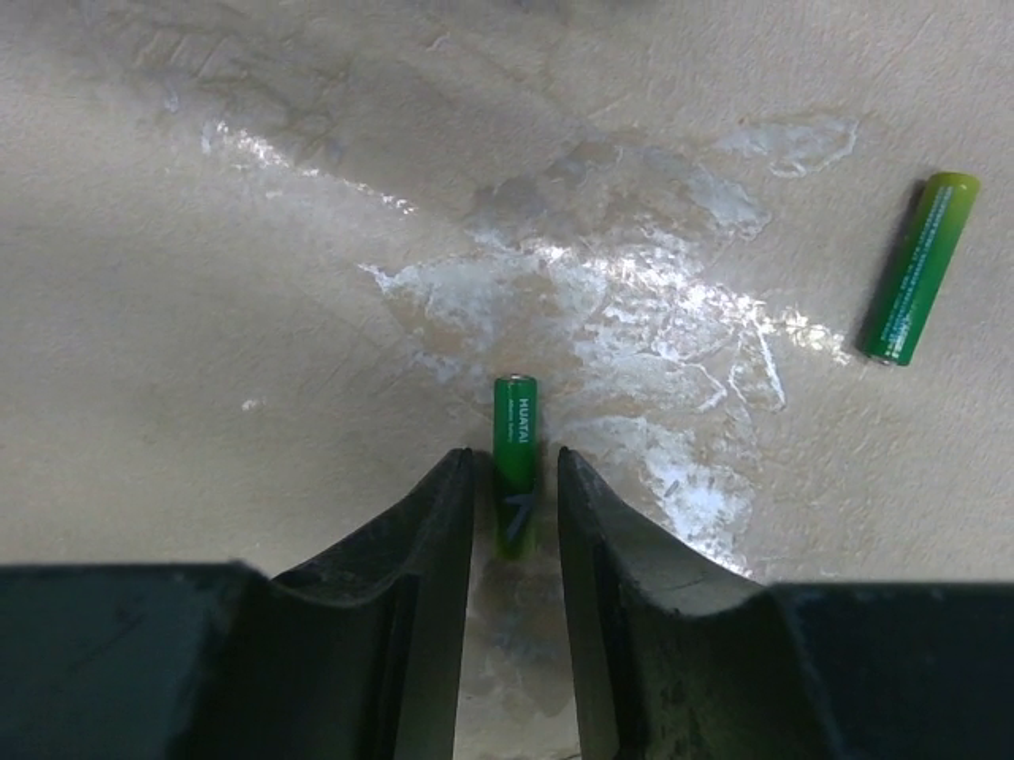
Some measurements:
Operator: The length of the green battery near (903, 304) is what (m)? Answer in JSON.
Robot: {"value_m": 0.043}
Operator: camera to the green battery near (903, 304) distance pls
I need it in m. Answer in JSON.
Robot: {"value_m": 0.138}
